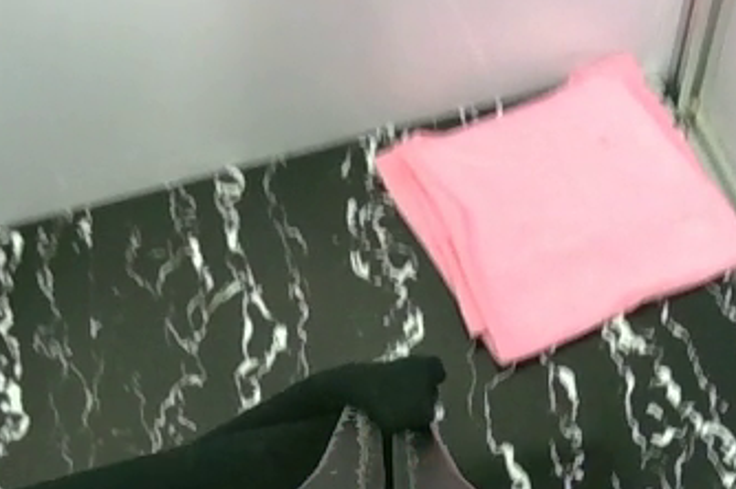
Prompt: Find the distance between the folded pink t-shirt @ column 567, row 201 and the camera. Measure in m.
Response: 0.696 m.

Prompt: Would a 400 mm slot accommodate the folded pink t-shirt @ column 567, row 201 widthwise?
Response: Yes.

